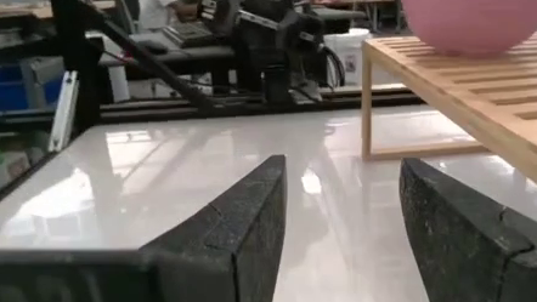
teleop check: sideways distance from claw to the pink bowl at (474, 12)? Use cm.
Right 13.6 cm.
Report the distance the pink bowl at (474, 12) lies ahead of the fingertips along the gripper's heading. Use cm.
25.8 cm.
